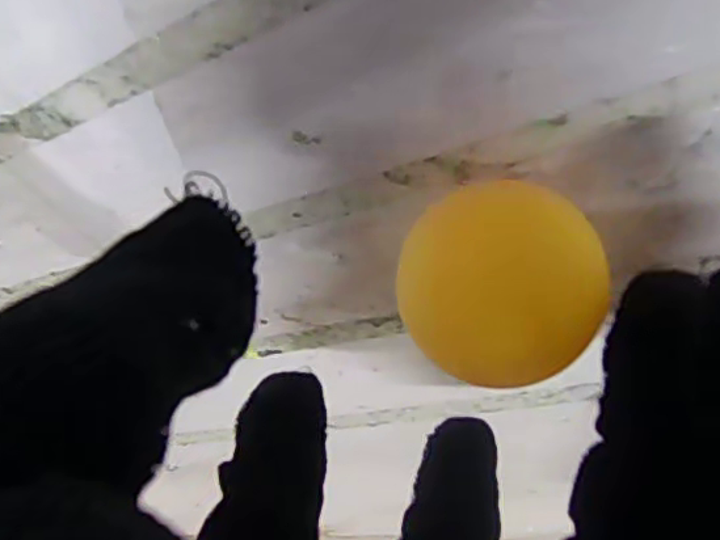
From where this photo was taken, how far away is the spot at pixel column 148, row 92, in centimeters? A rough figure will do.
That's 14 centimeters.
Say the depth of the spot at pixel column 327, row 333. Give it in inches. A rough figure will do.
Its depth is about 8 inches.
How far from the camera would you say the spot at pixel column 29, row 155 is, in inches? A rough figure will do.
6 inches.
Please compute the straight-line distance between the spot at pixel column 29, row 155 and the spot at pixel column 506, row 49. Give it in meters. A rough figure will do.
Around 0.11 meters.
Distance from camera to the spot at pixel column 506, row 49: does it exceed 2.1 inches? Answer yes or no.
Yes.
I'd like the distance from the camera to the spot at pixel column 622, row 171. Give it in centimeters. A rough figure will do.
It's roughly 14 centimeters from the lens.
